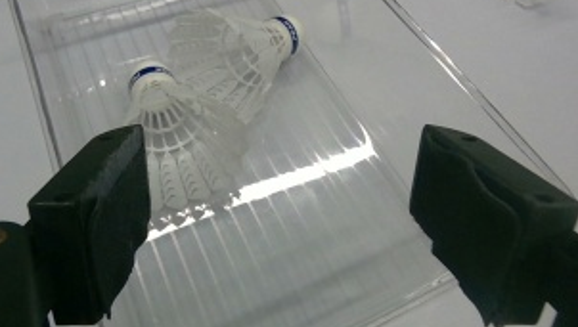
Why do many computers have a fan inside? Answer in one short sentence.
The fan moves air over the parts to keep them from overheating.
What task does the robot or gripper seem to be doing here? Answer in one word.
Grasping
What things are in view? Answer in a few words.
Two shuttlecocks, a clear plastic container, black gripper fingers
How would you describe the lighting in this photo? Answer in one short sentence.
The light is pale and even, with a bright glare reflecting off the clear plastic.
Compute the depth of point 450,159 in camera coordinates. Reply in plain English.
Looks like 93 mm.
